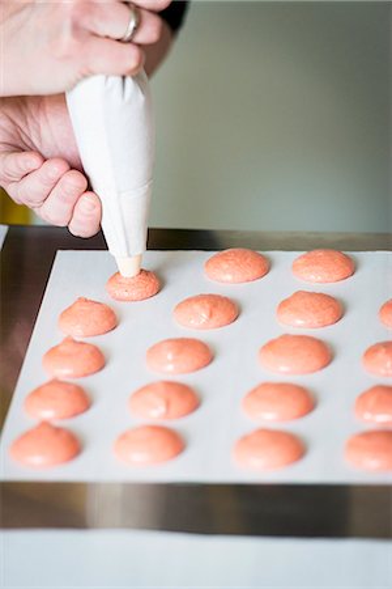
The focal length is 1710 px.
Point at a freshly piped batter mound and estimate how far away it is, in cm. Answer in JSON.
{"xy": [294, 355], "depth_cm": 95.8}
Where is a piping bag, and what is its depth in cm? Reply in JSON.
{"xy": [116, 157], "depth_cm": 97.0}
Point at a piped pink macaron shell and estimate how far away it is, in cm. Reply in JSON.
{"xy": [267, 449], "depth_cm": 87.5}
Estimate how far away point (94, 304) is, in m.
1.01
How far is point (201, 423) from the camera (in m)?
0.91
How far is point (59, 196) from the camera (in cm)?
103.2
